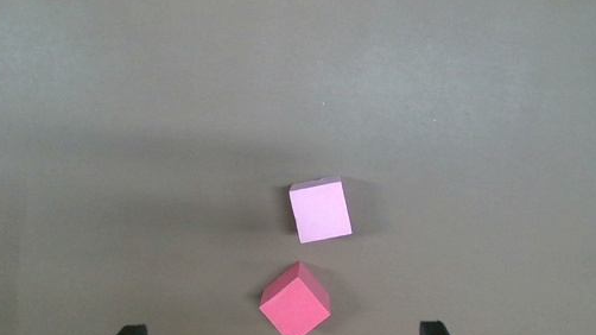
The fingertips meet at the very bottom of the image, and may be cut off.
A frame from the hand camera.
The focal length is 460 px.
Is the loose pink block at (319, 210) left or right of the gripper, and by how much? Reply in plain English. The sideways correction needed to align the end effector with the loose pink block at (319, 210) is 0.7 inches to the right.
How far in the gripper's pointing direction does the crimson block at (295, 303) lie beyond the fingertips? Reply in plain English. Along the gripper's pointing direction, the crimson block at (295, 303) lies ahead of the fingertips by 13.6 inches.
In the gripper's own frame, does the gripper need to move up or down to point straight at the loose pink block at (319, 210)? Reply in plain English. In gripper coordinates, the vertical direction toward the loose pink block at (319, 210) is down.
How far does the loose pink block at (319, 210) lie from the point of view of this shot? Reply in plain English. The photo places the loose pink block at (319, 210) at a depth of 20.2 inches.
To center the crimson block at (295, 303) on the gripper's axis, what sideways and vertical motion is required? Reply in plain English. Aligning the claw with the crimson block at (295, 303) in the gripper frame takes 0.4 inches to the left and 5.6 inches down.
